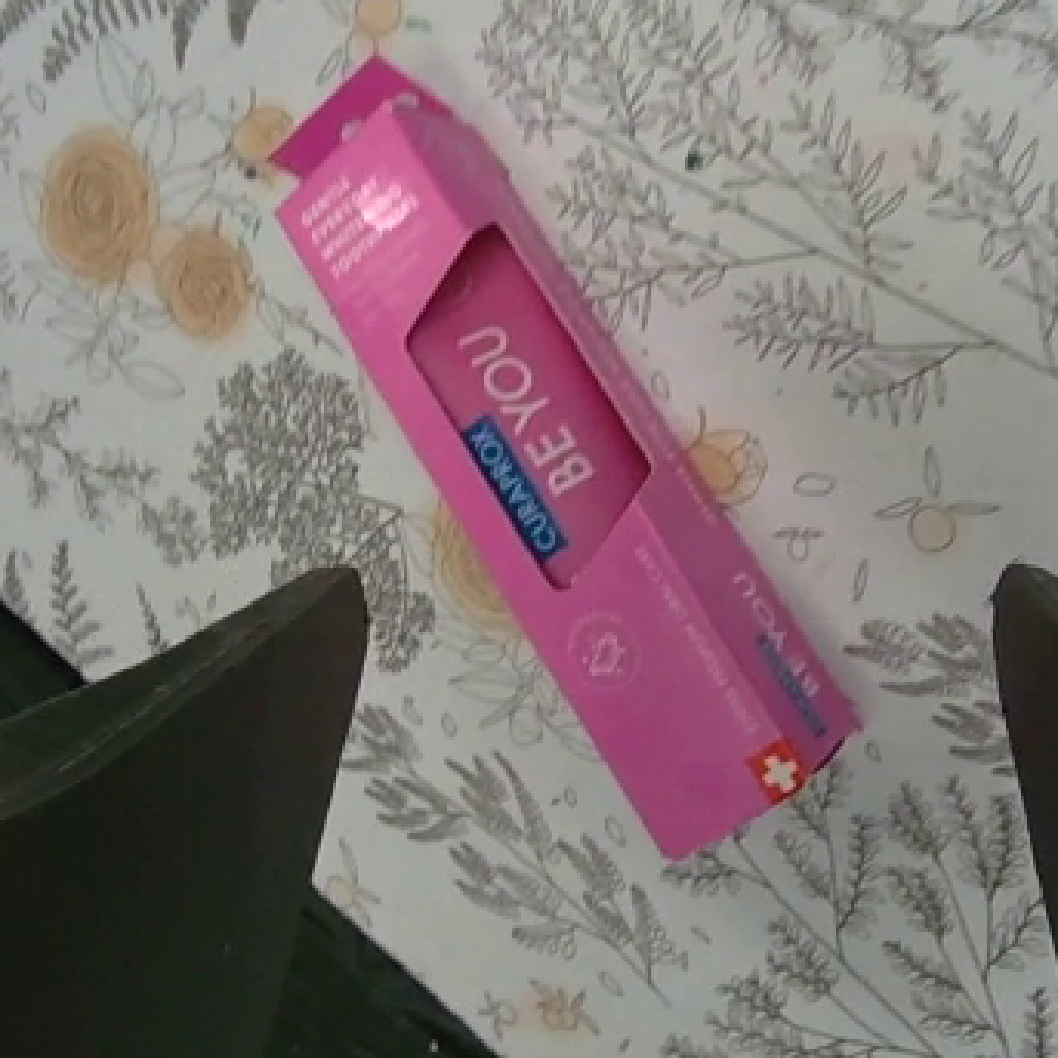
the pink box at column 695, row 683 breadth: 1.8 inches
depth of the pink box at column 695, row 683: 9.0 inches
